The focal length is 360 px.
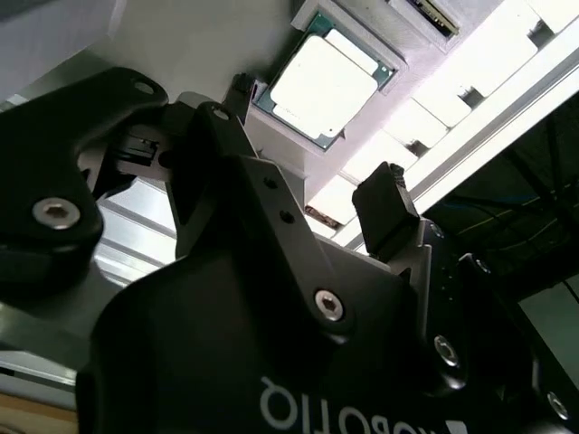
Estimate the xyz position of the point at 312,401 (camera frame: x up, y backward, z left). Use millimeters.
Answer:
(-32, -62, -4)

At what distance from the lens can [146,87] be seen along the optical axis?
0.335ft

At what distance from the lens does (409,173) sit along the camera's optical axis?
235 millimetres

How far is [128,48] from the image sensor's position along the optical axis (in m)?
0.180

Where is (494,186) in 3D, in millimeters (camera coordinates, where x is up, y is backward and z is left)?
(101, -1234, -717)

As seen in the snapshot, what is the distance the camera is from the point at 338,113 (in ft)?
0.611

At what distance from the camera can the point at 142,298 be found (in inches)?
2.42

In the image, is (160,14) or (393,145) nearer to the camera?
(160,14)

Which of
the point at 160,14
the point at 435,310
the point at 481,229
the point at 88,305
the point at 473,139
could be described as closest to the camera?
the point at 88,305

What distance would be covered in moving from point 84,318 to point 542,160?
141.3 centimetres

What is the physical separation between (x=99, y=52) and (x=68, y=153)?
0.468 feet

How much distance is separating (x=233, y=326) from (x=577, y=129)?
1.415 meters

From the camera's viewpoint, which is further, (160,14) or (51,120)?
(160,14)

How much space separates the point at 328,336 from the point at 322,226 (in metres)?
0.204

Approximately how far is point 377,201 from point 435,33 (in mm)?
75

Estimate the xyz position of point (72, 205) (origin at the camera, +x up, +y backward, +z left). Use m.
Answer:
(0.002, -0.063, 0.038)

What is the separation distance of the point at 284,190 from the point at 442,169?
0.566 feet

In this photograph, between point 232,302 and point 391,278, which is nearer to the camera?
point 232,302

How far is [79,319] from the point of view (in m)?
0.061

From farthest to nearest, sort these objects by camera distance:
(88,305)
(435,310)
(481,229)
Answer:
1. (481,229)
2. (435,310)
3. (88,305)

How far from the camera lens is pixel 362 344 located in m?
0.076

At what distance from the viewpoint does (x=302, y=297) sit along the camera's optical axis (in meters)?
0.067

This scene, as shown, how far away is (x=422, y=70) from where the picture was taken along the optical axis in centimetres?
18.5
